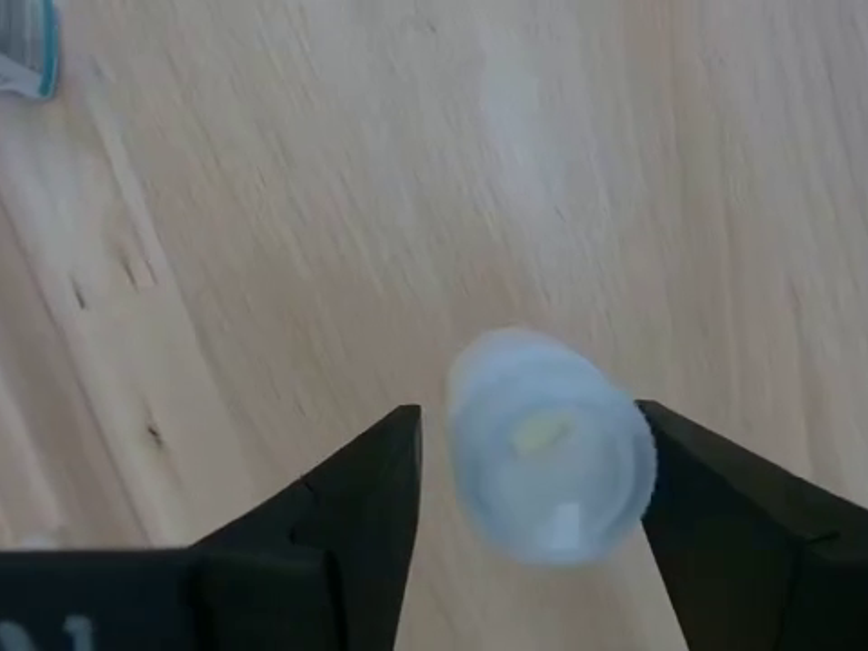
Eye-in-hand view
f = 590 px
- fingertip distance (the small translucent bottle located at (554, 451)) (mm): 13
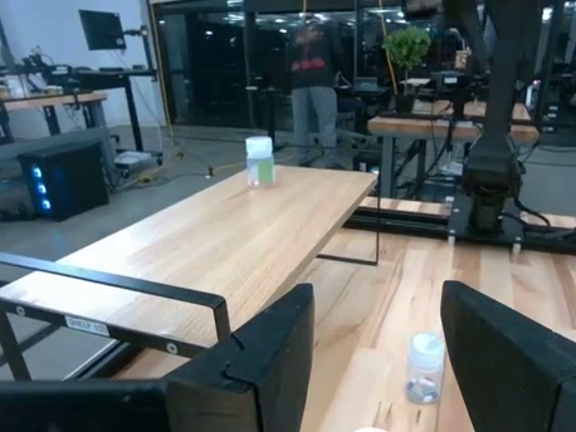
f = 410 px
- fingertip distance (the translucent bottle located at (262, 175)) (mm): 432
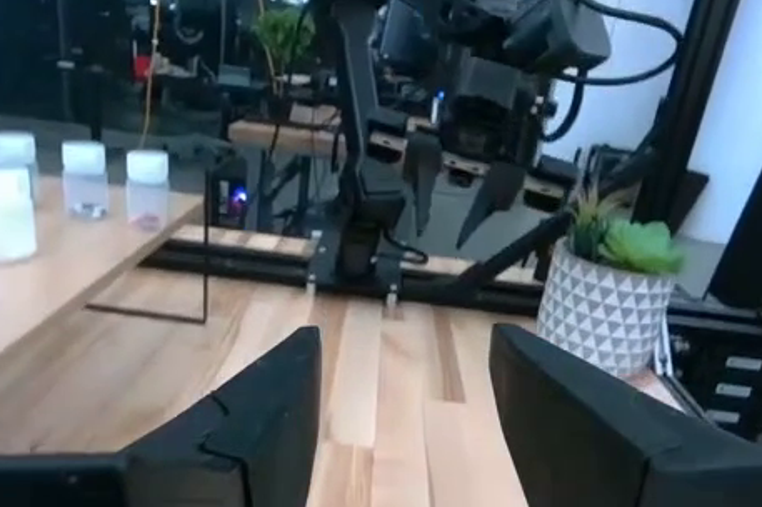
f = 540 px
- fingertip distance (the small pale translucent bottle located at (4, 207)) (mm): 342
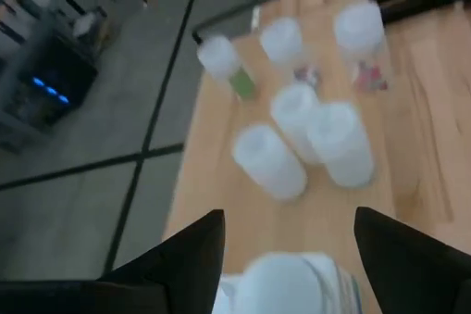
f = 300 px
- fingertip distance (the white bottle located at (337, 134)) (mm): 82
